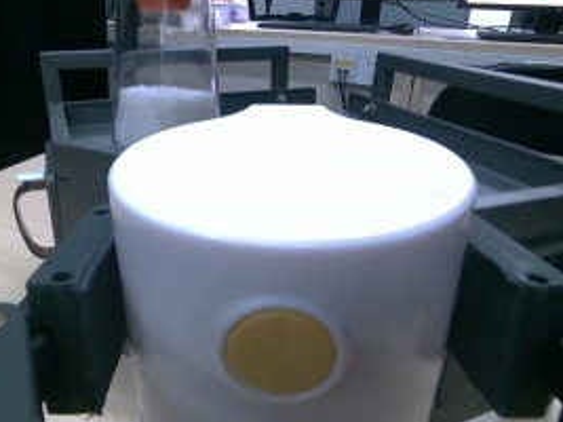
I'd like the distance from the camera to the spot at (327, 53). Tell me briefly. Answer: I'd say 1.559 meters.
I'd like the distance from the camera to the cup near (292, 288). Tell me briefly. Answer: I'd say 0.062 meters.
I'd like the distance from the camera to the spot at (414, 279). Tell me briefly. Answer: I'd say 0.068 meters.
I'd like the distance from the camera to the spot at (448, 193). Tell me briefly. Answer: I'd say 0.073 meters.
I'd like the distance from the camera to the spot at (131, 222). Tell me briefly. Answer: I'd say 0.068 meters.
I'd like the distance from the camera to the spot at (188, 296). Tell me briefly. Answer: I'd say 0.066 meters.
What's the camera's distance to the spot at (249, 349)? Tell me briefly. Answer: It's about 0.066 meters away.
